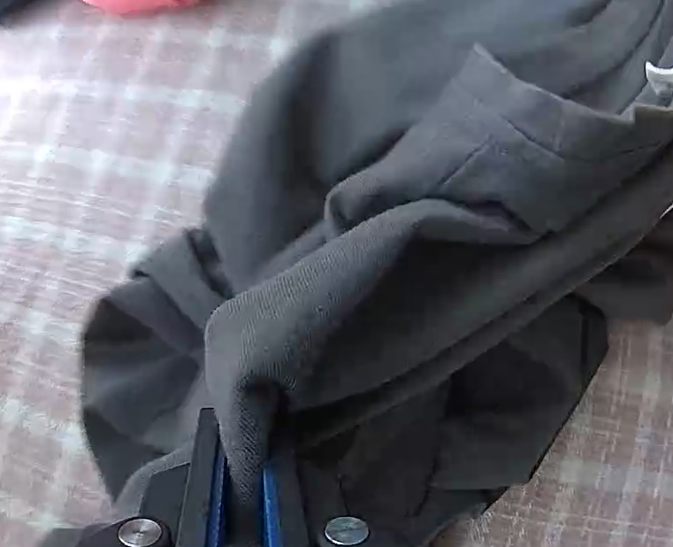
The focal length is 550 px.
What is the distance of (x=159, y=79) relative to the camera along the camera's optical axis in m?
0.288

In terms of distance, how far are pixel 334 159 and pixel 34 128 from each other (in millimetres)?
200

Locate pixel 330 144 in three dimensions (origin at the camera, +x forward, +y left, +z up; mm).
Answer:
(200, 2, 48)

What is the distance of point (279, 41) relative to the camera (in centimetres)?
29.5

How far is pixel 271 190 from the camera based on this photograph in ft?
0.633

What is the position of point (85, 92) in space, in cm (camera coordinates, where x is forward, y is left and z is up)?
(28.7, 14.6, 11.0)

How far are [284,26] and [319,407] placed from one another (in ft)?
0.833

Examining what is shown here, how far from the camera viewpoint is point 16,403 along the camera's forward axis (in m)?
0.234

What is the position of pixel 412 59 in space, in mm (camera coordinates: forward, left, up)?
(206, -33, 85)

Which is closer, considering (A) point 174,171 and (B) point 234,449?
(B) point 234,449

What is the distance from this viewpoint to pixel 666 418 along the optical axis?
0.235m

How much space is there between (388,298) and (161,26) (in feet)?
0.872

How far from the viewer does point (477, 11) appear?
20.9 cm

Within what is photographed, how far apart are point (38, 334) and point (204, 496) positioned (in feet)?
0.676

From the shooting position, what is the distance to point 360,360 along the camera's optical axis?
0.391 feet

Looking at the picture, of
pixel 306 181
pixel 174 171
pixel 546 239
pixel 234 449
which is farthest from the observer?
pixel 174 171

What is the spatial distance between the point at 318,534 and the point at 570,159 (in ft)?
0.332

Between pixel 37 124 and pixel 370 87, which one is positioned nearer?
pixel 370 87

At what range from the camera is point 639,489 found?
8.85 inches

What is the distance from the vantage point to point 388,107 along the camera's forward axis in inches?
7.91

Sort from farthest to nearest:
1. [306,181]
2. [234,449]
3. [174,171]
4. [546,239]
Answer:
[174,171]
[306,181]
[546,239]
[234,449]

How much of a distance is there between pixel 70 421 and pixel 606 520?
0.264m
